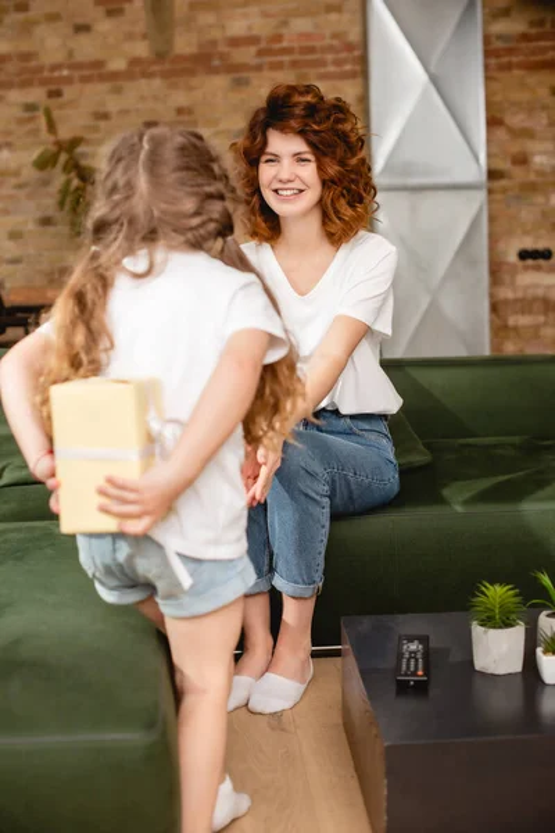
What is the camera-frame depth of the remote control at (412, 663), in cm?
172.9
